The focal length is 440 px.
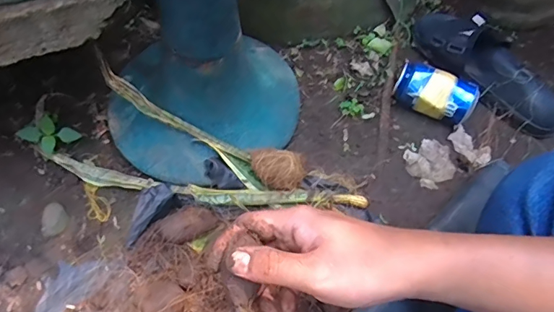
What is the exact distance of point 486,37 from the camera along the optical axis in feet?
2.40

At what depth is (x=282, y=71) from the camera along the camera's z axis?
69.7 centimetres

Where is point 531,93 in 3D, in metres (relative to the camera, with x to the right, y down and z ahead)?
(0.402, -0.099, 0.708)

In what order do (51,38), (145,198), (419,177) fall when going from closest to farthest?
(51,38) < (145,198) < (419,177)

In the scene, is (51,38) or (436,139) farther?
(436,139)

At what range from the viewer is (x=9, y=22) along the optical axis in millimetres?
382

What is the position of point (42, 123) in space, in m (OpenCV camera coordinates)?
(-0.315, -0.044, 0.589)

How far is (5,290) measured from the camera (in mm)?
544

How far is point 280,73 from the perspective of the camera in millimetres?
692

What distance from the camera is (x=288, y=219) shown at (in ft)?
1.01

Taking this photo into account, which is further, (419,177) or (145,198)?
(419,177)

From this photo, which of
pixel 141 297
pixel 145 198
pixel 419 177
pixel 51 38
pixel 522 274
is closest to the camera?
pixel 522 274

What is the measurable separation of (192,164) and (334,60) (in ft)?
0.98

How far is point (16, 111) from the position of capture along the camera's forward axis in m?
0.66

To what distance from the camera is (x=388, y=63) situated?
2.372 feet

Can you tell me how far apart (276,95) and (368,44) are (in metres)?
0.19

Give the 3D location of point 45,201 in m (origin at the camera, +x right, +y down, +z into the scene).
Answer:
(-0.315, 0.061, 0.597)

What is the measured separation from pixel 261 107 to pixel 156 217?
0.691 ft

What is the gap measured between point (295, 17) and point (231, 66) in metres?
0.18

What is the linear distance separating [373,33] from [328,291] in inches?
21.93

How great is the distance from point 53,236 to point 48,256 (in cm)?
2.6

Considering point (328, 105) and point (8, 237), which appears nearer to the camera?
point (8, 237)

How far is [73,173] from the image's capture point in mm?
614
